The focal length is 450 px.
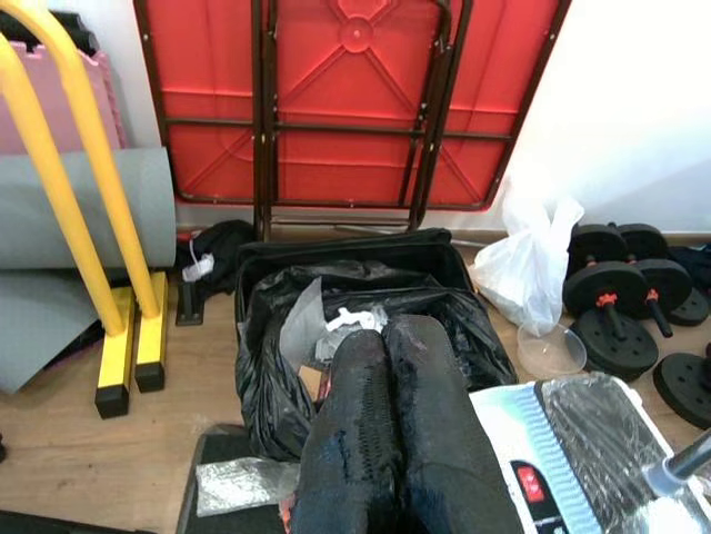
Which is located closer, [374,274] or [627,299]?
[374,274]

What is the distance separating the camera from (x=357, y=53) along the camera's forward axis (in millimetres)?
956

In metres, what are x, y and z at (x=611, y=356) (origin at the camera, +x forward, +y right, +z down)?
(1.122, 0.627, 0.228)

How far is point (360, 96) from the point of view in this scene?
3.344 feet

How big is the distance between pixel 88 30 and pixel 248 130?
14.32 inches

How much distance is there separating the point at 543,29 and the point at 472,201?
452mm

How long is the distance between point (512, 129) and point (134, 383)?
1083 millimetres

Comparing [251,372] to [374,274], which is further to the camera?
[374,274]

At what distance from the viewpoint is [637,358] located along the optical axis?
1123 millimetres

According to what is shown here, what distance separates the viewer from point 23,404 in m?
0.930

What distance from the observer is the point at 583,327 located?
1186 millimetres

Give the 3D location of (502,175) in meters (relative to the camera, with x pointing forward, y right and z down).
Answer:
(1.208, 0.379, -0.245)

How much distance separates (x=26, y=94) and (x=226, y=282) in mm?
639

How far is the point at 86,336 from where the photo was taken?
1046 mm

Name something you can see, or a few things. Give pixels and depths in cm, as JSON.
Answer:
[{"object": "white plastic bag", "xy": [532, 261], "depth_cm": 120.6}]

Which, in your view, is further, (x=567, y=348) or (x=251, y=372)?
(x=567, y=348)

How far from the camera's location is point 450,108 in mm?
1074

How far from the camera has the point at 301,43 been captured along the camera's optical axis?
927 millimetres
